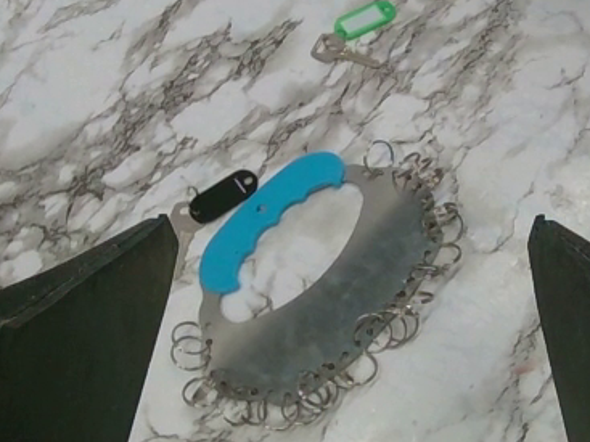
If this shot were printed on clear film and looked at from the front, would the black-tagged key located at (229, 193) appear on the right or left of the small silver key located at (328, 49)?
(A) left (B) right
A
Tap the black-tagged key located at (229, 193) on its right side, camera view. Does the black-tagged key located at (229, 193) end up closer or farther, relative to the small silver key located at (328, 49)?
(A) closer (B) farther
B
